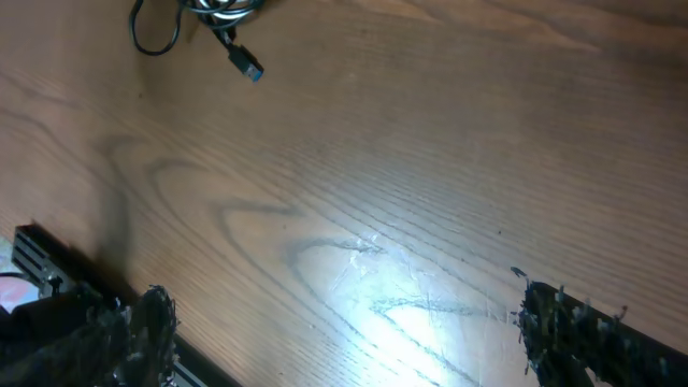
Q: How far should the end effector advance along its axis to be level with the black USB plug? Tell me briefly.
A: 278 millimetres from the fingertips.
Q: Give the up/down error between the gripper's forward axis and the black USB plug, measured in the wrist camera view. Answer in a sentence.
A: Move 48 millimetres up.
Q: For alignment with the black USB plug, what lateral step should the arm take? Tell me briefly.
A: From here, 93 millimetres to the left.
